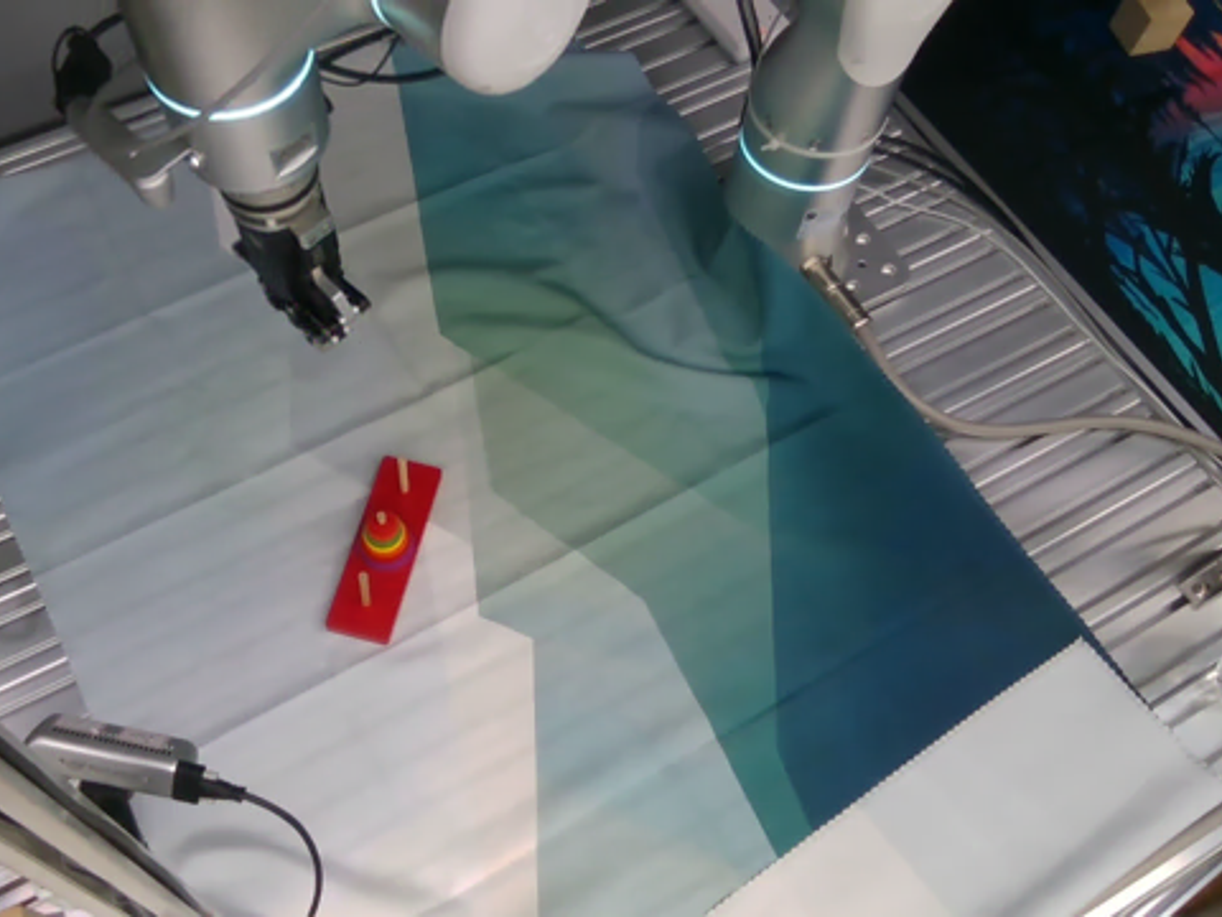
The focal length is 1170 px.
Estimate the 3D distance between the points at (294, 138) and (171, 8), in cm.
12.6
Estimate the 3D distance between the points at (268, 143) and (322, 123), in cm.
4.9
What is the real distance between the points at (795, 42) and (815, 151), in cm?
10.6
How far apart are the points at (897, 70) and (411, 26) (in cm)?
52.5
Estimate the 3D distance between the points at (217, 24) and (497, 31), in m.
0.148
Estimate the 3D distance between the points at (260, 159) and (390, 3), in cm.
13.6
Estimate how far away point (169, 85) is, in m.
0.665
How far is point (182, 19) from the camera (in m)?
0.612
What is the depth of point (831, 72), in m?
0.967
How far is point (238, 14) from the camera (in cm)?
61.9
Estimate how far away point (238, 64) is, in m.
0.647
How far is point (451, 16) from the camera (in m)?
0.606
